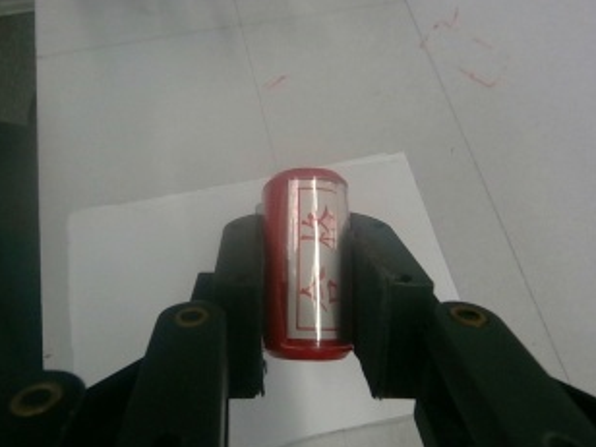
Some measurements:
How far does the small red cylindrical stamp at column 306, row 264 sit from the point at column 167, row 140?
Options: 0.13 metres | 0.22 metres
0.13 metres
Give the depth of the small red cylindrical stamp at column 306, row 264 relative to the camera.
Options: 0.09 metres | 0.05 metres
0.09 metres
Is the distance from the camera to the point at column 167, row 140 greater than the distance to the point at column 20, row 84?
Options: No | Yes
No
The point at column 148, row 178 or the point at column 308, row 248, farther from camera?
Options: the point at column 308, row 248 | the point at column 148, row 178
the point at column 148, row 178
I want to know how far the point at column 72, row 122 is from the camera.
Options: 0.29 metres | 0.19 metres
0.19 metres
Tell me the distance from the camera to the point at column 564, row 380.
Options: 0.36 metres | 0.17 metres | 0.08 metres
0.17 metres
